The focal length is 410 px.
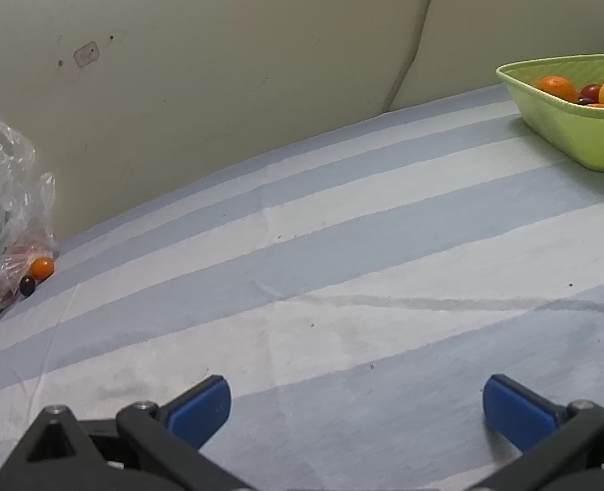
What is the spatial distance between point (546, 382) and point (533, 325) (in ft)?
0.103

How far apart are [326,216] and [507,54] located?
0.381 m

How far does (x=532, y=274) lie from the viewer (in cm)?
17.9

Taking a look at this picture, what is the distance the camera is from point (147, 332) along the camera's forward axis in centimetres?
25.7

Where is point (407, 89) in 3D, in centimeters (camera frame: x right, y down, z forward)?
(12.8, -20.2, 47.7)

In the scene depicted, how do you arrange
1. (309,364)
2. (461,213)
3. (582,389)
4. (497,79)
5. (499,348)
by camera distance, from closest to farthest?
(582,389)
(499,348)
(309,364)
(461,213)
(497,79)

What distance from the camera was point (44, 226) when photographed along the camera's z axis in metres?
0.464

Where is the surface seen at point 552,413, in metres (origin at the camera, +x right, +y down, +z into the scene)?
(0.065, 0.043, 0.084)

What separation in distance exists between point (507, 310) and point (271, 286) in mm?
139

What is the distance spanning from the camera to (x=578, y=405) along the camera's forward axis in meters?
0.079

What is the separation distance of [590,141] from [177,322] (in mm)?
299

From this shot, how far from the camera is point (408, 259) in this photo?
0.222m

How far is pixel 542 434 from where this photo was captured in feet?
0.278

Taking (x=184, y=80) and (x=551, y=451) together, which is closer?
(x=551, y=451)

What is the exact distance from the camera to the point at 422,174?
299 mm

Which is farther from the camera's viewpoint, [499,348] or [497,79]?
[497,79]

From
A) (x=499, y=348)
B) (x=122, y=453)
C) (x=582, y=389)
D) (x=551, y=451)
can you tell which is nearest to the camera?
(x=551, y=451)

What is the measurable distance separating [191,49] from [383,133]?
0.822 ft

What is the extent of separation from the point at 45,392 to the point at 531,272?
0.334 m

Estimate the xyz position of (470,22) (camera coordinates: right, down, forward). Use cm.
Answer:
(20.1, -29.3, 42.7)

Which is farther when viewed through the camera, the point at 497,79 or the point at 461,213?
the point at 497,79

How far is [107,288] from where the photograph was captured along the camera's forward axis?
33.8 centimetres

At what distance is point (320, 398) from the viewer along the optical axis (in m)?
0.168
